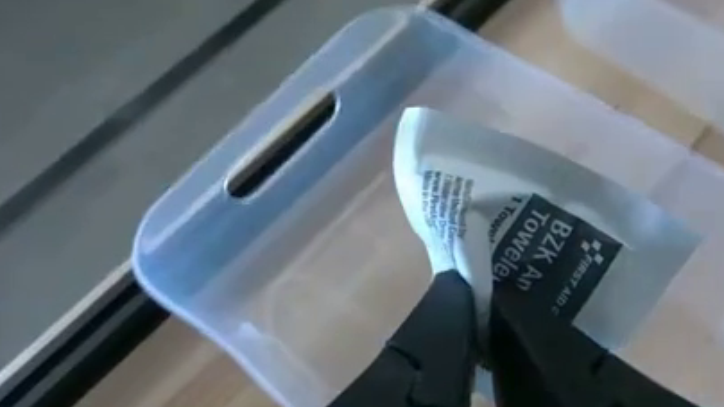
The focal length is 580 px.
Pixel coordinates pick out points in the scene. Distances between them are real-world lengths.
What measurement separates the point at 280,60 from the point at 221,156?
1.431 metres

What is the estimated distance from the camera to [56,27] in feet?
6.088

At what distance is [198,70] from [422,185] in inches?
64.24

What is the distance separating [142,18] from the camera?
70.34 inches

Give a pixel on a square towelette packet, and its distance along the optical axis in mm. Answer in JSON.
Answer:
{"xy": [527, 233], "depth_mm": 111}

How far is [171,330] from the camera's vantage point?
0.899 feet

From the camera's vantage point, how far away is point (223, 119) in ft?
5.042

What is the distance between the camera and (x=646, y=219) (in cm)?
11.2

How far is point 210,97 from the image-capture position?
1.582 meters

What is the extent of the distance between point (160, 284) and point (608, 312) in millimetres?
144

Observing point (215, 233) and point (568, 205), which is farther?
point (215, 233)

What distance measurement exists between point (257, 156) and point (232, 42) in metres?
1.527

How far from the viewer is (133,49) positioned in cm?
173.2

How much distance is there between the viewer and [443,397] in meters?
0.063

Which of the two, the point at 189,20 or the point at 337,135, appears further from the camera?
the point at 189,20

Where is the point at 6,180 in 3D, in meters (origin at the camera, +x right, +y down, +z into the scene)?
(-0.908, -0.060, 1.607)

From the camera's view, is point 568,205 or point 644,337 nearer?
point 568,205

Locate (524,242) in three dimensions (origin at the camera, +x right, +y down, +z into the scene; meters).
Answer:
(0.032, 0.008, 0.111)
